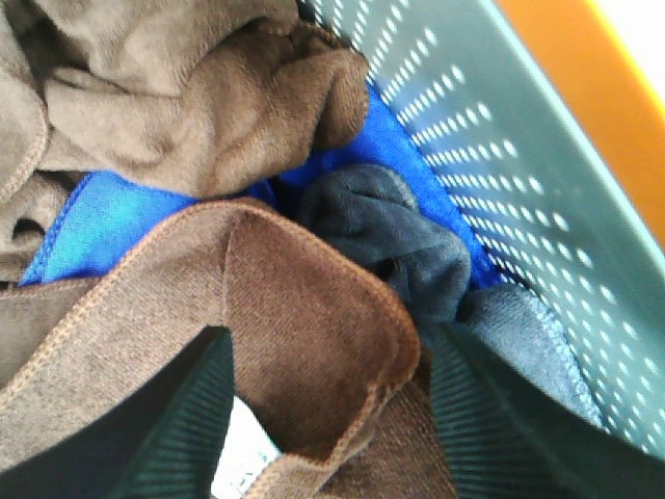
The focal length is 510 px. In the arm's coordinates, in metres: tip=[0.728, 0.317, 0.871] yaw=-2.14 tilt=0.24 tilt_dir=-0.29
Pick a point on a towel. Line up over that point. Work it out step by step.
Towel: pixel (291, 296)
Spot straight below the gripper: (336, 311)
Error right in the image ~ -0.015 m
Error up in the image ~ 0.002 m
Image right, in the arm's axes = (cos(yaw), sin(yaw)) = (cos(-2.14), sin(-2.14)) = (-0.539, -0.842)
Image up, in the arm's axes = (-sin(yaw), cos(yaw)) = (0.842, -0.539)
Move = error right * image right + error up * image up = -0.015 * (-0.539, -0.842) + 0.002 * (0.842, -0.539) = (0.010, 0.012) m
New position = tip + move = (0.728, 0.317) + (0.010, 0.012) = (0.738, 0.329) m
Length of the move = sqrt(0.010**2 + 0.012**2) = 0.016 m
Lined up before the move (within 0.02 m)? 0.016 < 0.02, so yes
